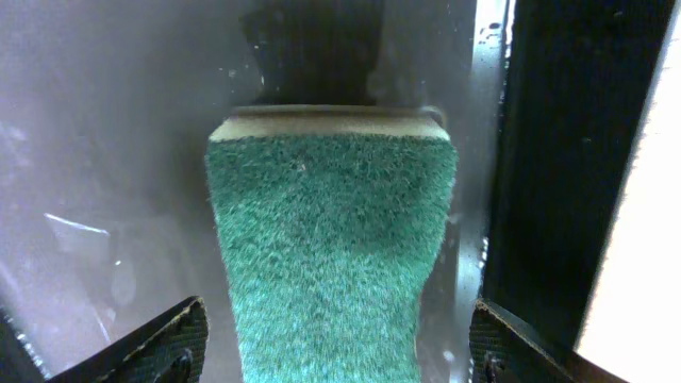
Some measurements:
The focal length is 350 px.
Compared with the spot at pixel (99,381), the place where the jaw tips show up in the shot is higher.
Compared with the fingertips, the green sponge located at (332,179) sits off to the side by 0.1 centimetres to the left.
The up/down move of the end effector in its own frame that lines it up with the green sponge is 4.1 centimetres up.
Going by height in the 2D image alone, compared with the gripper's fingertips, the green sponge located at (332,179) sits higher.
